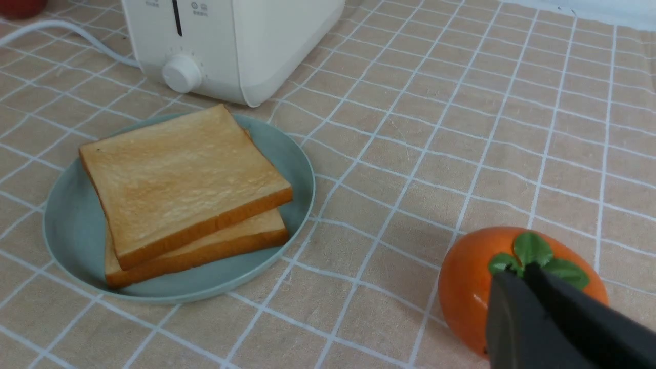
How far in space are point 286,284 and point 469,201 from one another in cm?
15.9

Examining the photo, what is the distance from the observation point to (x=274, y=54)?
1.331ft

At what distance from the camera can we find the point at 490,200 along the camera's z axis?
1.208 feet

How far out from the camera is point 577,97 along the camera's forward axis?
18.70 inches

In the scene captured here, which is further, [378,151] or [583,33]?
[583,33]

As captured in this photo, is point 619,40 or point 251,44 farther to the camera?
point 619,40

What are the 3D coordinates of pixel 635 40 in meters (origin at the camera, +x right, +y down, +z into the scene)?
(0.361, -0.185, 0.566)

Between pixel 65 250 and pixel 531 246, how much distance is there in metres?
0.29

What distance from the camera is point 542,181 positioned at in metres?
0.39

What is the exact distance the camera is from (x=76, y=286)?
0.30 m

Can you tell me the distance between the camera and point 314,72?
0.50m

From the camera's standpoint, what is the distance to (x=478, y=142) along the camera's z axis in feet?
1.38

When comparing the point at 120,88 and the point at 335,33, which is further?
the point at 335,33

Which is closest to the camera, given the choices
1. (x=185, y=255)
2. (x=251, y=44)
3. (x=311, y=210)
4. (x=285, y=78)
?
(x=185, y=255)

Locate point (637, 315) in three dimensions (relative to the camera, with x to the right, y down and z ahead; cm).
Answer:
(19.1, 7.8, 29.7)

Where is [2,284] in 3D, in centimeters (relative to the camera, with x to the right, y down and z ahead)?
(-21.7, 5.9, 30.1)

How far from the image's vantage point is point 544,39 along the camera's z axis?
1.844 ft

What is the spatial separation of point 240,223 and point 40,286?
13.2 centimetres

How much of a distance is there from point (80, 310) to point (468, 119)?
0.35 metres

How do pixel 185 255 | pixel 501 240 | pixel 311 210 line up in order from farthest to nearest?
pixel 311 210 > pixel 185 255 > pixel 501 240

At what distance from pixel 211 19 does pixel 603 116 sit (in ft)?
1.22

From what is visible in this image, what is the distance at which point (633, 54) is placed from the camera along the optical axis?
1.774 feet

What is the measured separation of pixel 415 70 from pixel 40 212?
374mm
